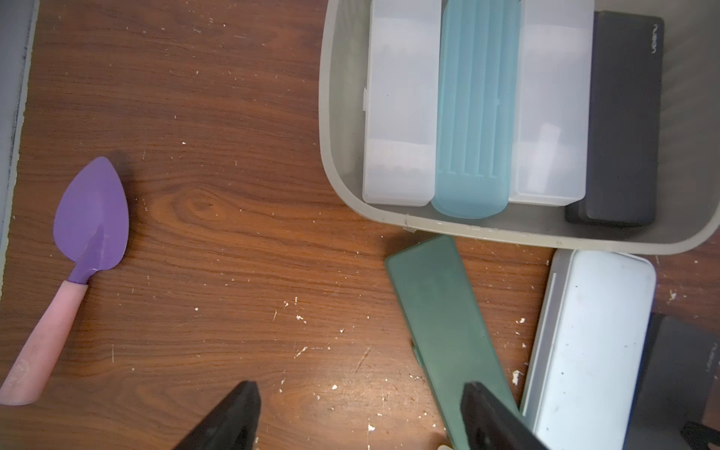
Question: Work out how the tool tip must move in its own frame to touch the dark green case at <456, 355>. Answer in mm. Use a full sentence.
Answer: It's 91 mm to the right, 113 mm down and 104 mm forward.

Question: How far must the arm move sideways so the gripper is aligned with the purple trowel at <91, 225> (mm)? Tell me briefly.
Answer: I'd say 265 mm to the left.

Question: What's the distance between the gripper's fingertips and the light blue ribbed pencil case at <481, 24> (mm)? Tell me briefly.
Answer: Around 320 mm, I'd say.

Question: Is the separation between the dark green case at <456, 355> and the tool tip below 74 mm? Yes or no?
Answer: No.

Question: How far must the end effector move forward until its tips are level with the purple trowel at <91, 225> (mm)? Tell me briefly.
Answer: About 164 mm along the axis.

